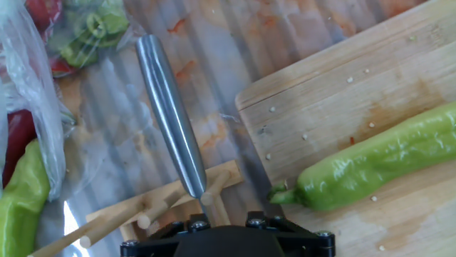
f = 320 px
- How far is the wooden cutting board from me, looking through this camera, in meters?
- ~0.27 meters
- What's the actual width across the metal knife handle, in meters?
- ~0.02 meters
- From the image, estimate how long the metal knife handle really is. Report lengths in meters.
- ~0.12 meters
